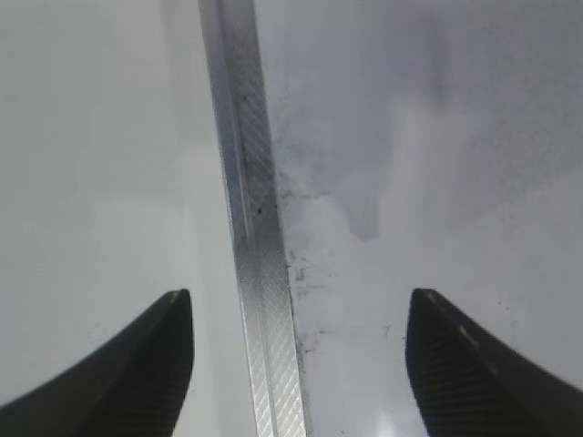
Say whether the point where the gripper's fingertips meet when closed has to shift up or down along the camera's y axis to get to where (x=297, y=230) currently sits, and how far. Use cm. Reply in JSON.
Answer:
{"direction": "up", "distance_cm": 2.2}

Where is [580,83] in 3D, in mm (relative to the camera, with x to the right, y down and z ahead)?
(97, -40, 151)

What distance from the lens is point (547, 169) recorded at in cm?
15.5

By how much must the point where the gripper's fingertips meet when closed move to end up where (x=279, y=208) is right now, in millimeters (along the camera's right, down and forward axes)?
(-7, -30, 36)

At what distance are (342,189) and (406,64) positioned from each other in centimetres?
4.7

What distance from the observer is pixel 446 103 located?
0.152m

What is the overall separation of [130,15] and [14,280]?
10.3 centimetres

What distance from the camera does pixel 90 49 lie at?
0.503 ft

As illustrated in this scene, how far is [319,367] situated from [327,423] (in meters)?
0.022

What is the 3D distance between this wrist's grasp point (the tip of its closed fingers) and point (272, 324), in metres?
0.044

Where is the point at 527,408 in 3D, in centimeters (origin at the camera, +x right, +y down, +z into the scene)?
(3.5, 3.1, 6.8)

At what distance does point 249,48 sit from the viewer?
15.0 centimetres

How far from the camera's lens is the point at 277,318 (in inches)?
6.35

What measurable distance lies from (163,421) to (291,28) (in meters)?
0.120

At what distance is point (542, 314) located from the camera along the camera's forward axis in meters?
0.161

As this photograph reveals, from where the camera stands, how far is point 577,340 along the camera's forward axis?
0.162 m

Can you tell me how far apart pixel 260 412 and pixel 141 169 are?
98 mm

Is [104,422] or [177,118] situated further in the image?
[177,118]

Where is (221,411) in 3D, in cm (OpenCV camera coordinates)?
(-2.6, 7.7, 16.8)

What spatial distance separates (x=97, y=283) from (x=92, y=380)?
0.094 m

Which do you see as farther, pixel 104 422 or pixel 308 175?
pixel 308 175

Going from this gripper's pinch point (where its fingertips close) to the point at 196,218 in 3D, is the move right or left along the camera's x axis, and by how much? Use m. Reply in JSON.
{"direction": "left", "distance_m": 0.036}

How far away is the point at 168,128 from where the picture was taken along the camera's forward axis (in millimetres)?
156

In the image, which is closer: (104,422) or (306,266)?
(104,422)

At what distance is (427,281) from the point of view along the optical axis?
0.522ft
